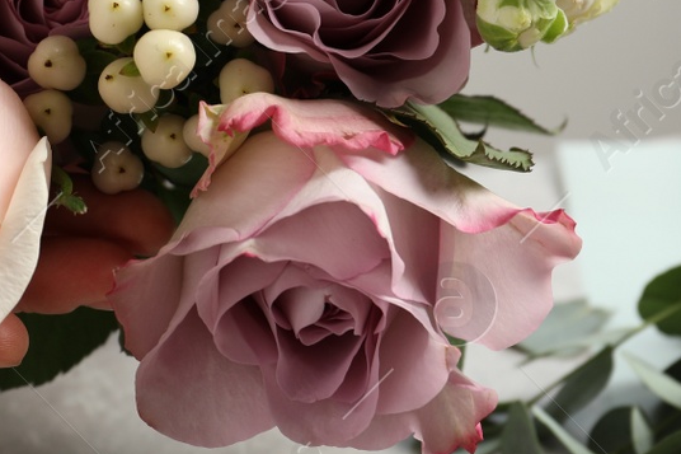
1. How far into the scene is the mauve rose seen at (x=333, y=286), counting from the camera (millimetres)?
464 millimetres
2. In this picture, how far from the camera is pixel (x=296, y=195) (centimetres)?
45.4 centimetres
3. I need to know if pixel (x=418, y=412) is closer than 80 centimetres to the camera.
yes
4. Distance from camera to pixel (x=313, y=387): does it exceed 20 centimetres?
yes
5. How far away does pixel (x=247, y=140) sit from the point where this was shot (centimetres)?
47.2 centimetres
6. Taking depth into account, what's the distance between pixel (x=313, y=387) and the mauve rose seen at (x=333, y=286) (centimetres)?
2.7 centimetres
